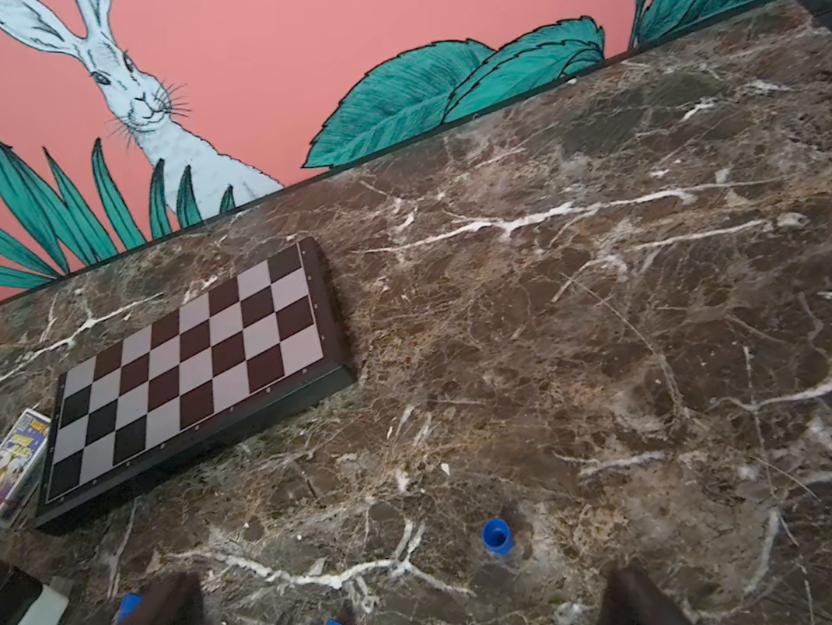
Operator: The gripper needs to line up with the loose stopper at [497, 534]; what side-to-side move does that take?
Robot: Probably 2.3 in to the right.
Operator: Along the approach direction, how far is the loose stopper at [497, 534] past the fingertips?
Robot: Roughly 5.9 in ahead of the tips.
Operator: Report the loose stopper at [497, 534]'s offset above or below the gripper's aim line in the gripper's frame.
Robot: It's 6.4 in down in the gripper's frame.
